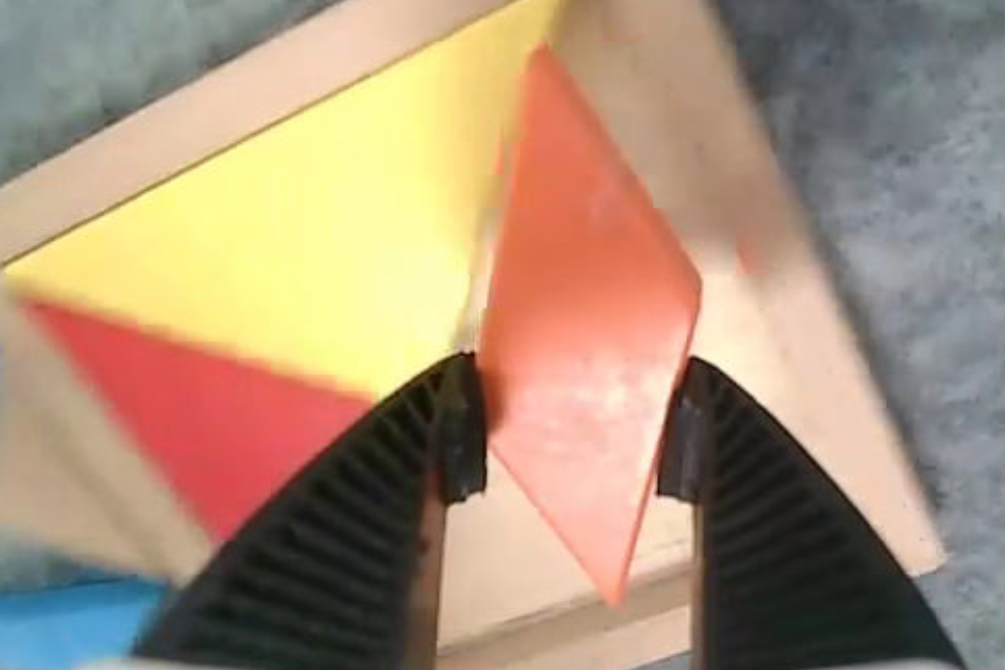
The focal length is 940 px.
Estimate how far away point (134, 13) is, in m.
0.155
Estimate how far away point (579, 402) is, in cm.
12.2
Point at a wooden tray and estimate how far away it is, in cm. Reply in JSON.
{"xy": [770, 221], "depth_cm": 14.5}
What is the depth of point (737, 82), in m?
0.134
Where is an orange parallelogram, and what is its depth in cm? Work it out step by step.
Pixel: (587, 306)
Endpoints: (485, 307), (690, 343)
Apparent size = √((690 - 485)² + (343 - 307)²) = 208 px
True size ≈ 2.7 cm
Distance from the camera = focal length · true size / apparent size = 940 · 2.7 / 208 = 12.2 cm
